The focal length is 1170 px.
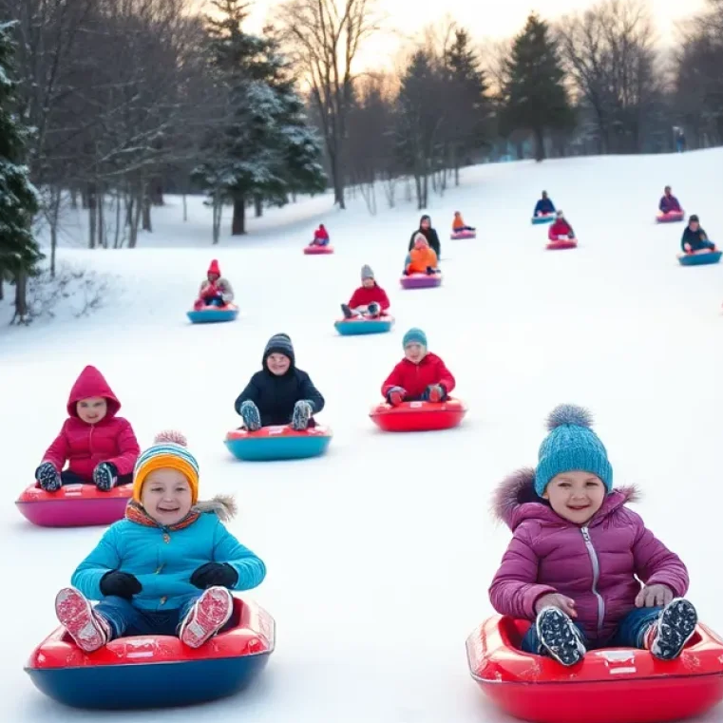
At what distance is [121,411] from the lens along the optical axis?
1204 cm

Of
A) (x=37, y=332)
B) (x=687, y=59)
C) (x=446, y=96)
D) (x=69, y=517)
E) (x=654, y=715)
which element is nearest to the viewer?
(x=654, y=715)

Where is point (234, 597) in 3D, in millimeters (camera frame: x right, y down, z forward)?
(-487, 902, 4466)

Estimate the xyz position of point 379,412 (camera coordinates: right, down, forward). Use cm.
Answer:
(16, 45, 1027)

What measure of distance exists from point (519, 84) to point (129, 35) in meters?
25.2

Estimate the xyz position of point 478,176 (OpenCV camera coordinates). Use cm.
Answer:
(492, -781, 4955)

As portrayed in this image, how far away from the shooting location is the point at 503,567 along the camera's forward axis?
4.11 m

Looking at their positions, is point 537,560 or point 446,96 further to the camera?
point 446,96

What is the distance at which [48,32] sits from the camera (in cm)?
2364

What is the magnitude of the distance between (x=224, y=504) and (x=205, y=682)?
789 mm

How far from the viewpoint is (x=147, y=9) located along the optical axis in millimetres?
35253

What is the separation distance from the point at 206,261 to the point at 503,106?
29986 mm

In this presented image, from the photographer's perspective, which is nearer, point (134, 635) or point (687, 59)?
point (134, 635)

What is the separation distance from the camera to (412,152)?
51204 mm

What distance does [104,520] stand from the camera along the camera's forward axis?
731 centimetres

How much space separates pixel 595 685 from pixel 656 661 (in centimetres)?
20

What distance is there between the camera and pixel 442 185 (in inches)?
1839

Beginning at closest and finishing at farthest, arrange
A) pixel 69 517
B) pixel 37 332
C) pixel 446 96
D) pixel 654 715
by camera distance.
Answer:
pixel 654 715 < pixel 69 517 < pixel 37 332 < pixel 446 96

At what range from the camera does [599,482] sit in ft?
13.6

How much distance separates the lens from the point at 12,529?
737 centimetres

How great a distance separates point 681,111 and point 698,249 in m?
55.5

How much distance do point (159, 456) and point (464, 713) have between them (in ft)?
4.90

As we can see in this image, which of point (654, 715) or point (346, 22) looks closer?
point (654, 715)
